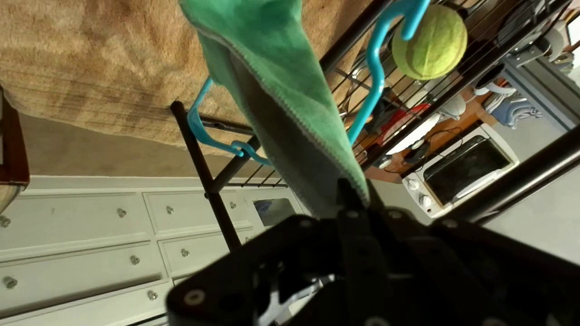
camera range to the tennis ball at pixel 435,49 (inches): 10.9
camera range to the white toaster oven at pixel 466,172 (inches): 46.8
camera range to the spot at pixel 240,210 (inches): 89.4
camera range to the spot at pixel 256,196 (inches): 98.4
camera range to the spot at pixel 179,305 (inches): 3.2
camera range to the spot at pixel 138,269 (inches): 61.5
